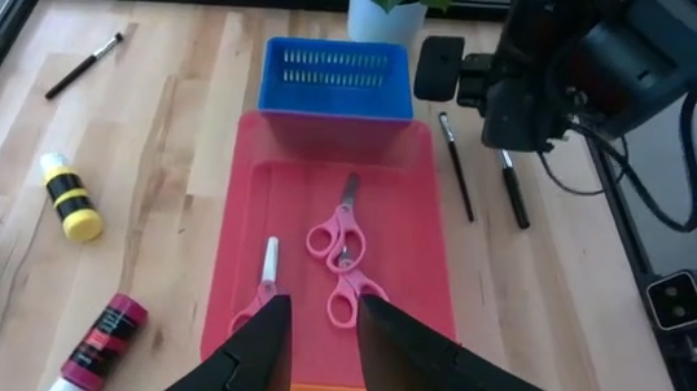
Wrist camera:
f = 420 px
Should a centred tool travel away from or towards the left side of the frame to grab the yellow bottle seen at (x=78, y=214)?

Towards.

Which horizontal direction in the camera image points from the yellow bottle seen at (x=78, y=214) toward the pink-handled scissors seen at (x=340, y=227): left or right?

Right.

